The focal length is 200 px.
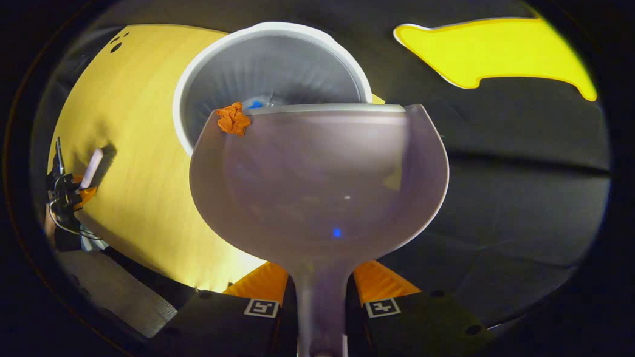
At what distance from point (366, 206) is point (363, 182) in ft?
0.084

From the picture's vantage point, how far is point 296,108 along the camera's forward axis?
179mm

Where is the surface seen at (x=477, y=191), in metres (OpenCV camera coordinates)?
(0.458, 0.051, 0.415)

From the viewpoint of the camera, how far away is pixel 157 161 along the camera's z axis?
29.6cm

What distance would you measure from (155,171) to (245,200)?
0.298 metres

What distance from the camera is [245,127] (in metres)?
0.180

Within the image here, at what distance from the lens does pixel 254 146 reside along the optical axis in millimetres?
183

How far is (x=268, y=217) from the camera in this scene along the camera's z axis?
166 millimetres

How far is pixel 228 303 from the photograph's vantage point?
63mm

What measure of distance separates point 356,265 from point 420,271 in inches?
25.51

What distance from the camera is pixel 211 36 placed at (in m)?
0.274

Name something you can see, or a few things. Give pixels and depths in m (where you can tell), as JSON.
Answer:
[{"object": "tabletop", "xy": [138, 175]}, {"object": "dustpan", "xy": [319, 182], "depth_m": 0.177}, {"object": "broom", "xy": [93, 166]}, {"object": "garbage bin", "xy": [271, 66]}]

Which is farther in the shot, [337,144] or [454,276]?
[454,276]

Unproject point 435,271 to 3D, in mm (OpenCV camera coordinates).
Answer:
(407, 376, 514)

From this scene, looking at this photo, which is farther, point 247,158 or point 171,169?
point 171,169

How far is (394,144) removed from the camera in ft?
0.578

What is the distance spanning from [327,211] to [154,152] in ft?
1.236

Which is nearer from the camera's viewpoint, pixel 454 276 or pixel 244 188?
pixel 244 188
